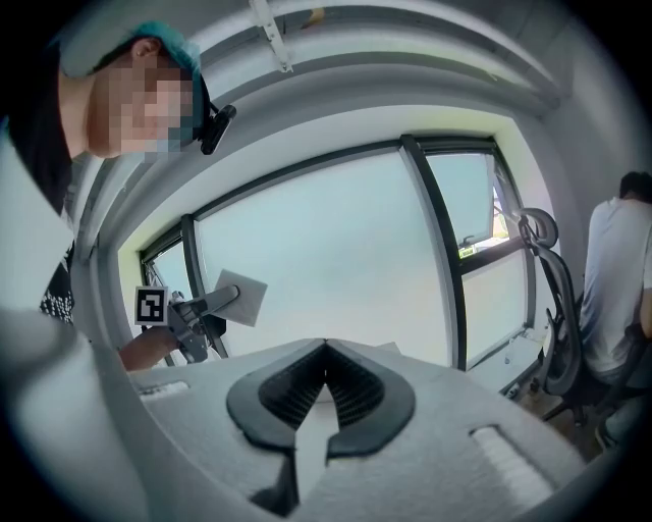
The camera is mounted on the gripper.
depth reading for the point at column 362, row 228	90cm.
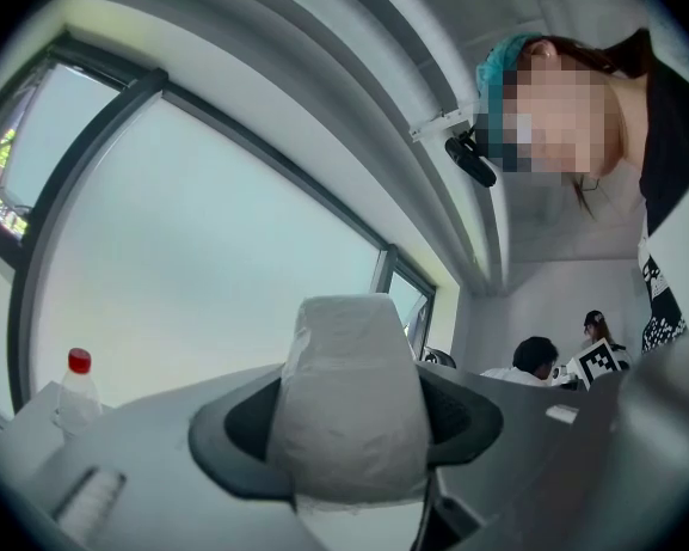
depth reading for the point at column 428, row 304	180cm.
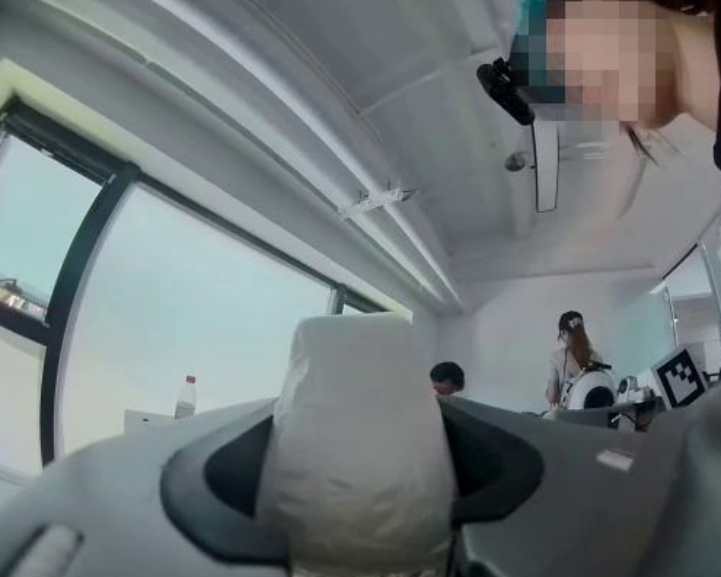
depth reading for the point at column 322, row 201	129cm.
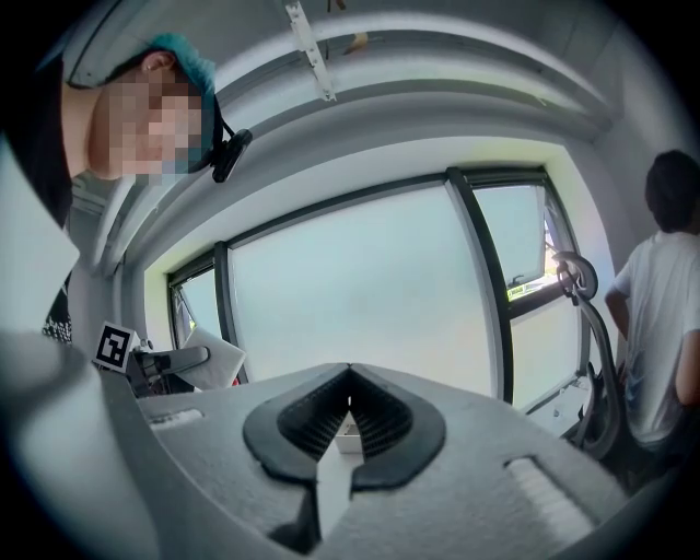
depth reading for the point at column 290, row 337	98cm.
